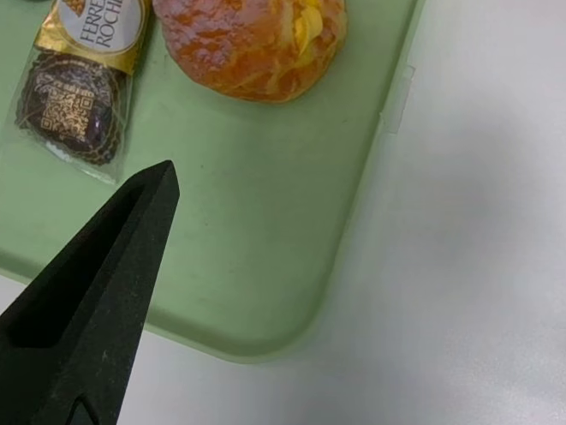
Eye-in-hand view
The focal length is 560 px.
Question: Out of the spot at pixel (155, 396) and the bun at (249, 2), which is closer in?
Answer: bun at (249, 2)

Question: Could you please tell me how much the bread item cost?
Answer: Sorry, the photo can't tell me that.

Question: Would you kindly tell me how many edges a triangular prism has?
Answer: A triangular prism has nine edges.

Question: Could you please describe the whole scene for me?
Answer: A green tray with rounded corners rests on a pale, smooth surface, holding a glossy golden-brown bun and a Ferrero Rocher packet in clear wrapping. The bun and the packet are near the top of the view, and most of the tray is empty. A dark gripper finger reaches in from the lower left.

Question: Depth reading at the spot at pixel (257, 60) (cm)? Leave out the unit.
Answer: 20.7

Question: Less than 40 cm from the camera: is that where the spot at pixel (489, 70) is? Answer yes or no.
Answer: Yes.

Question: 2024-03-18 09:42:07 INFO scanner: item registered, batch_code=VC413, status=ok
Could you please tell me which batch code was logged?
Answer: The logged batch code is VC413.

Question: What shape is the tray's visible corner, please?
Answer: Smoothly rounded.

